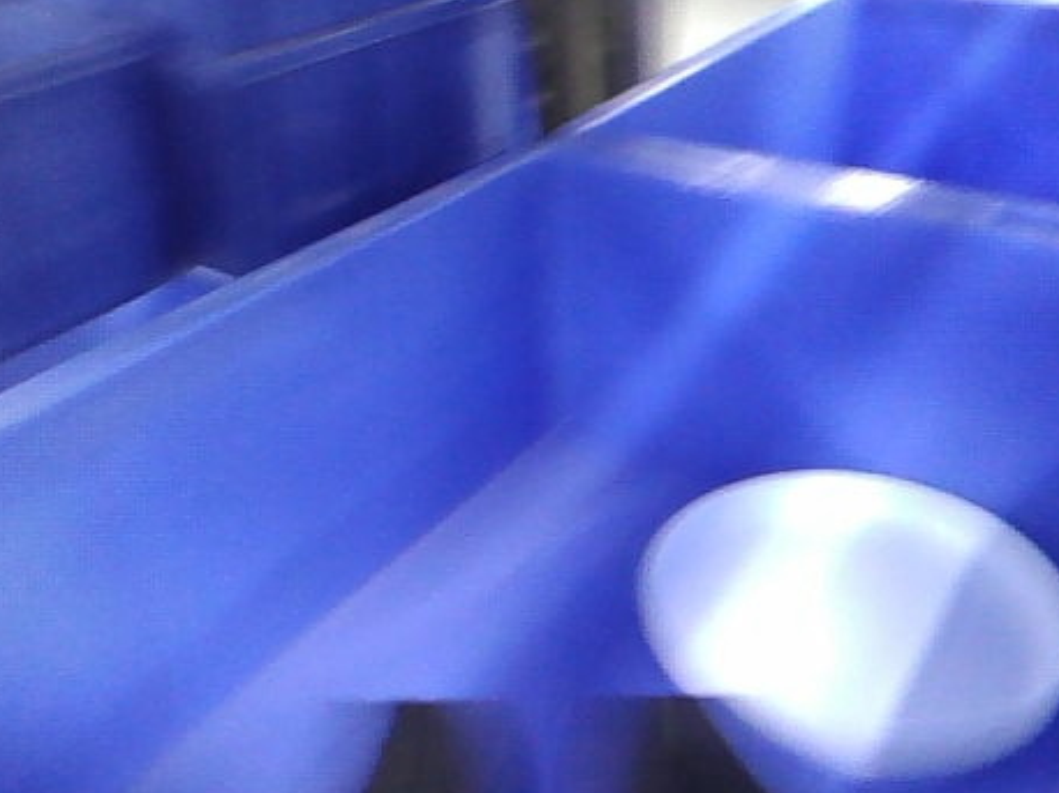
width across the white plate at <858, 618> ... 6.8 inches.
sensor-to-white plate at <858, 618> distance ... 19.7 inches.
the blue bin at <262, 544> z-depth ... 18.7 inches.
